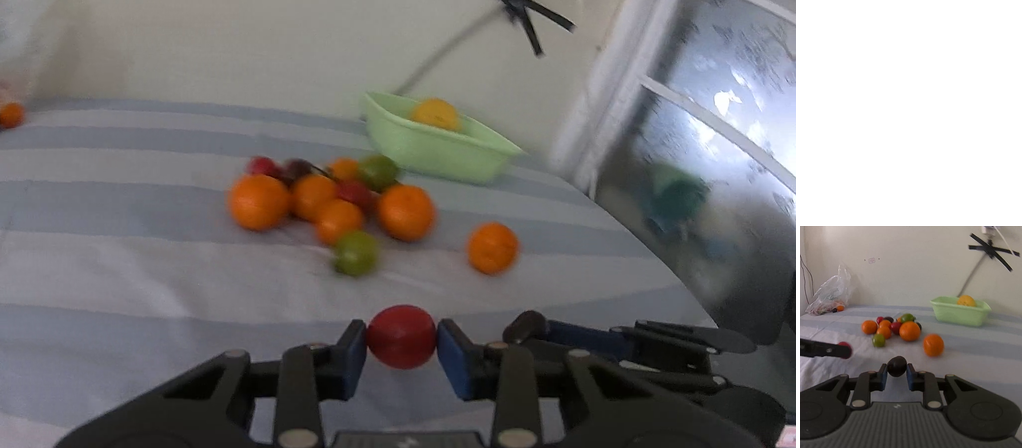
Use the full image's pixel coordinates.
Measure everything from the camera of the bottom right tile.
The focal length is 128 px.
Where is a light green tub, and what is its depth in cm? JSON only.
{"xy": [959, 316], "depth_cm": 29.5}
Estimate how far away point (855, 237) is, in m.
0.46
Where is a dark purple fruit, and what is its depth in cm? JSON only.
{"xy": [897, 365], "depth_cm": 13.5}
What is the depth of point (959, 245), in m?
0.34
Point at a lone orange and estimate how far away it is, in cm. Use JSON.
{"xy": [933, 344], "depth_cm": 19.4}
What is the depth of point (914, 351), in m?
0.23
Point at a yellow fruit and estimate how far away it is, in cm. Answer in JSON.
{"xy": [966, 300], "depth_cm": 35.0}
